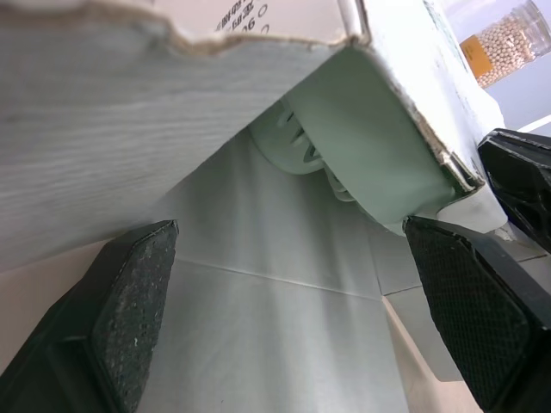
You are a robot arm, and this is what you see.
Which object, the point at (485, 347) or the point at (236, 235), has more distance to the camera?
The point at (236, 235)
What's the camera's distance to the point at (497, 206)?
Approx. 9.4cm
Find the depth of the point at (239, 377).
Approx. 10.0cm
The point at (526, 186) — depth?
Approx. 10.0cm
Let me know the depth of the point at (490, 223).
Approx. 9.4cm
